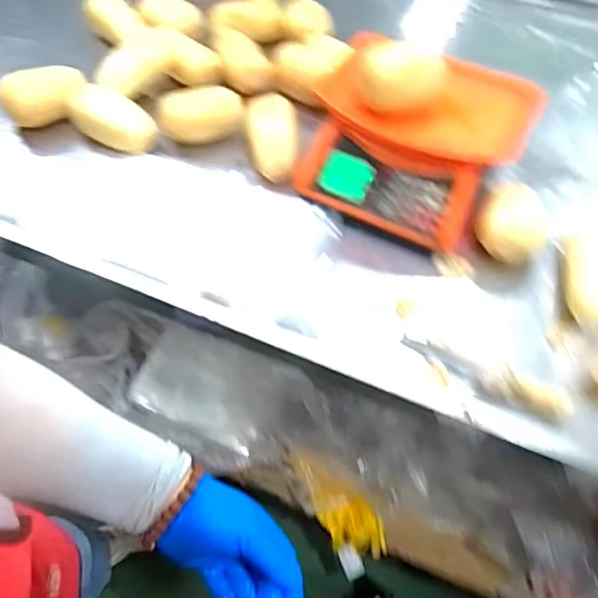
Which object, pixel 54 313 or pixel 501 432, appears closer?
pixel 501 432

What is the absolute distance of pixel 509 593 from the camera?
1.041 m

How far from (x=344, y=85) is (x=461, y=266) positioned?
0.301 m

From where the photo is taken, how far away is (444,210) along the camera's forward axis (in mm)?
745

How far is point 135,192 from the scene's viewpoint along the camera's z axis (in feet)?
2.746

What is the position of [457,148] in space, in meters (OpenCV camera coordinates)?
(0.211, -0.200, 0.744)

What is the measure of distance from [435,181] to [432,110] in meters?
0.098

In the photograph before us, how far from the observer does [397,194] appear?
0.768 metres

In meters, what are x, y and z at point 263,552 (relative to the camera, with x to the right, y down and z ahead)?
(-0.027, 0.194, 0.431)

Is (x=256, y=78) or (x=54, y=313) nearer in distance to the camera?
(x=256, y=78)

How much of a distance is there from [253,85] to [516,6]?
0.706 meters

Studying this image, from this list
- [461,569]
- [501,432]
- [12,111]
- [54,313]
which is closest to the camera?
[501,432]

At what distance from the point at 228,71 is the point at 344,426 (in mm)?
633

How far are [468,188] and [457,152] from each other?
0.167 ft

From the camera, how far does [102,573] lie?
106.5 centimetres

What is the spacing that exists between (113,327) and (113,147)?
16.68 inches

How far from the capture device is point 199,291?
697mm

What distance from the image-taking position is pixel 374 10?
1388 millimetres

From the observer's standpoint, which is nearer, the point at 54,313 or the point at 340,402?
the point at 340,402

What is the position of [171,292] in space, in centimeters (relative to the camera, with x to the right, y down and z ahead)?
(-15.7, -0.7, 68.7)

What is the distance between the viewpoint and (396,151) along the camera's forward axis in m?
0.760

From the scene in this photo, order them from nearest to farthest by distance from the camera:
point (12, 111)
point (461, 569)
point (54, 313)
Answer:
1. point (12, 111)
2. point (461, 569)
3. point (54, 313)

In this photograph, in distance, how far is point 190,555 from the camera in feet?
1.458
